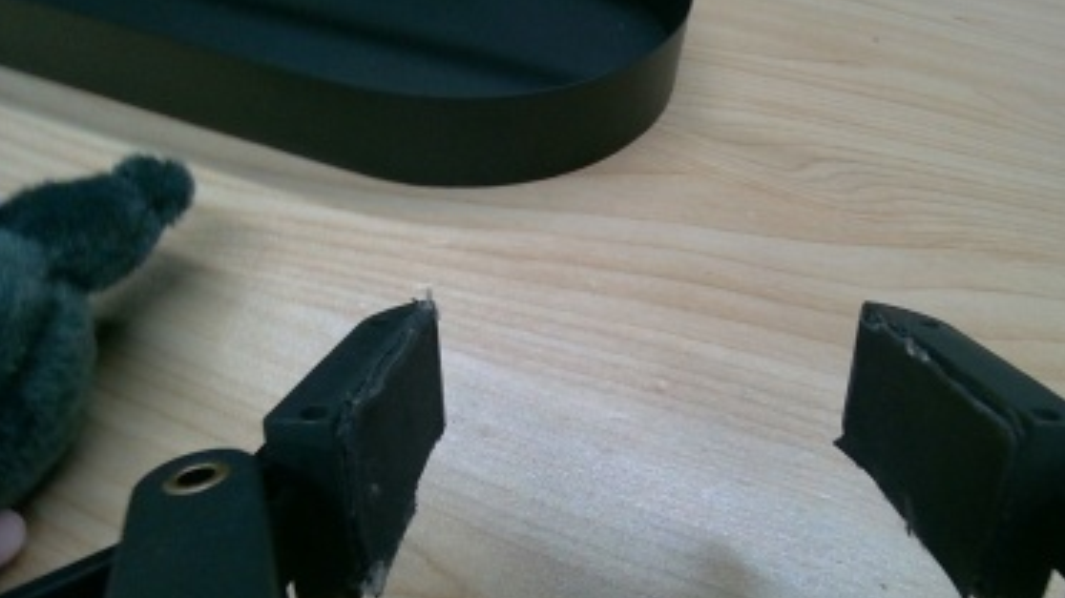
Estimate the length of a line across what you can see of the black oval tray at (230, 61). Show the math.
Physical size ~ 18.5 cm
Opposite edges: (61, 81), (671, 81)
Size in pixels = 671 - 61 = 610 px
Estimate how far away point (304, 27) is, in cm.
22.0
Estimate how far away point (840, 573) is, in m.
0.123
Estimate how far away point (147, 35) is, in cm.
16.1
